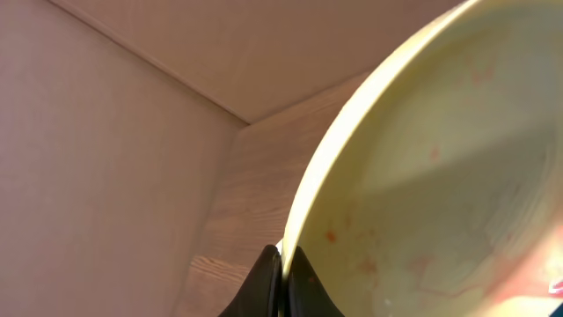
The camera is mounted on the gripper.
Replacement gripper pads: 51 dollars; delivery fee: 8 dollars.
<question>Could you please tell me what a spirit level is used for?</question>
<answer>A spirit level is used to check whether a surface is perfectly horizontal or vertical.</answer>
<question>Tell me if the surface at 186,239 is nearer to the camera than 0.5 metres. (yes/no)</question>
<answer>no</answer>
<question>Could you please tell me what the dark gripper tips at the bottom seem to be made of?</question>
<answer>Black plastic or rubber</answer>
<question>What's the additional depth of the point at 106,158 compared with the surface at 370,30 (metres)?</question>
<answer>about 0.226 metres</answer>
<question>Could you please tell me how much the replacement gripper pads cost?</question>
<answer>The replacement gripper pads cost 51 dollars.</answer>
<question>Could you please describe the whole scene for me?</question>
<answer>A large, pale cream object with a curved rim and reddish marks fills the right side of the view, with dark gripper tips at its edge near the bottom. Behind it are plain beige and brown surfaces that meet along straight edges.</answer>
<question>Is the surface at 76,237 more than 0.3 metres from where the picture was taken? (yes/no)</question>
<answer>yes</answer>
